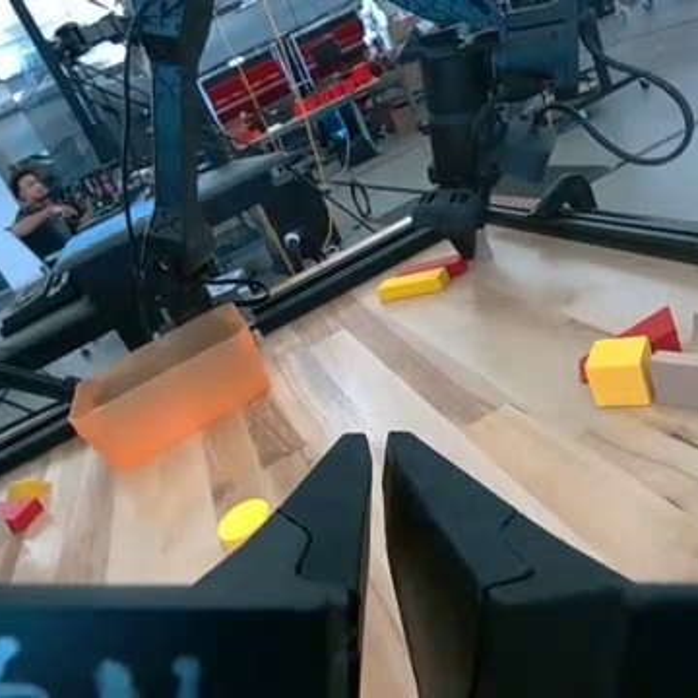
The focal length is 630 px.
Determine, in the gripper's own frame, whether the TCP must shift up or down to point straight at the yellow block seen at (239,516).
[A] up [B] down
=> [B]
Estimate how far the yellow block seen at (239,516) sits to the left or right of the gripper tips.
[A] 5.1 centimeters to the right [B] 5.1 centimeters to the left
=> [B]
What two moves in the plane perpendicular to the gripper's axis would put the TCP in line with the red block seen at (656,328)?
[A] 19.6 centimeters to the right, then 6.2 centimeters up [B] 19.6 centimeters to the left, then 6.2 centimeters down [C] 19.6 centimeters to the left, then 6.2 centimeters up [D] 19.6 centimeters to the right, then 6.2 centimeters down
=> [D]
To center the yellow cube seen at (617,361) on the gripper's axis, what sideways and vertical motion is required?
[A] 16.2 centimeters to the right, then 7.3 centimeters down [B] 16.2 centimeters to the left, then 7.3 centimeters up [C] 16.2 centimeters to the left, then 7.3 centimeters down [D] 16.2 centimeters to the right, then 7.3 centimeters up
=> [A]
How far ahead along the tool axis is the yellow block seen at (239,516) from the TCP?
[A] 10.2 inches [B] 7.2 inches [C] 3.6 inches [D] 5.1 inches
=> [B]
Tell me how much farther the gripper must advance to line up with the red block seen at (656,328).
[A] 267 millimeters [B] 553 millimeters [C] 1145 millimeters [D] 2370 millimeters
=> [A]
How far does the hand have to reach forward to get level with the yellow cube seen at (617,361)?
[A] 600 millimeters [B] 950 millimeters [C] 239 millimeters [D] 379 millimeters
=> [C]
